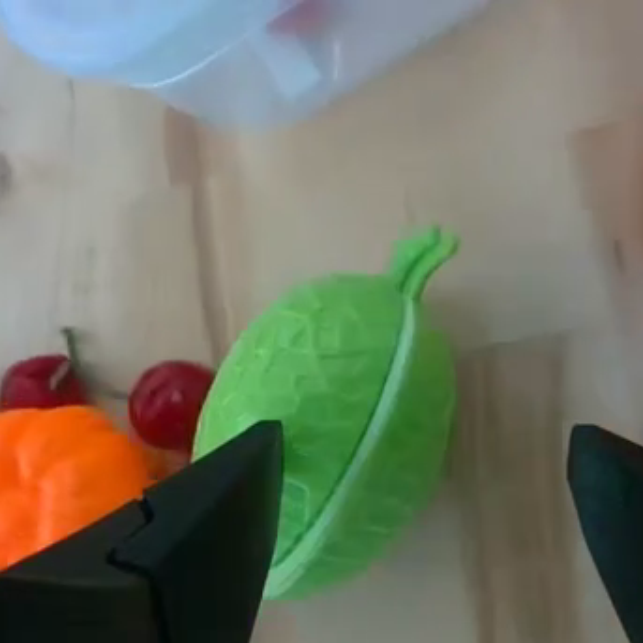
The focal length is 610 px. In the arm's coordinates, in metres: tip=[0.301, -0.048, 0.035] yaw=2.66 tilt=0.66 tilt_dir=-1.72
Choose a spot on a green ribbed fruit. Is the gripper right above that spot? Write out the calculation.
Green ribbed fruit: at (340, 435)
Going straight down, the gripper lands at: (434, 452)
Gap right in the picture ≈ -0.014 m
Gap up in the picture ≈ 0.002 m
Picture right, in the arm's axes = (cos(yaw), sin(yaw)) = (cos(2.66), sin(2.66)) = (-0.886, 0.463)
Picture up, in the arm's axes = (-sin(yaw), cos(yaw)) = (-0.463, -0.886)
Move = gap right × picture right + gap up × picture up = -0.014 × (-0.886, 0.463) + 0.002 × (-0.463, -0.886) = (0.011, -0.008) m
New position = tip + move = (0.301, -0.048) + (0.011, -0.008) = (0.312, -0.056) m
Length of the move = √(0.011² + (-0.008)²) = 0.014 m
Lined up (within 0.02 m)? 0.014 < 0.02, so yes
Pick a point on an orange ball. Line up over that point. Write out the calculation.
Orange ball: at (32, 486)
Going straight down, the gripper lands at: (434, 452)
Gap right in the picture ≈ -0.087 m
Gap up in the picture ≈ -0.006 m
Picture right, in the arm's axes = (cos(yaw), sin(yaw)) = (cos(2.66), sin(2.66)) = (-0.886, 0.463)
Picture up, in the arm's axes = (-sin(yaw), cos(yaw)) = (-0.463, -0.886)
Move = gap right × picture right + gap up × picture up = -0.087 × (-0.886, 0.463) + (-0.006) × (-0.463, -0.886) = (0.080, -0.035) m
New position = tip + move = (0.301, -0.048) + (0.080, -0.035) = (0.381, -0.083) m
Length of the move = √(0.080² + (-0.035)²) = 0.087 m
Already lined up (within 0.02 m)? 0.087 ≥ 0.02, so no
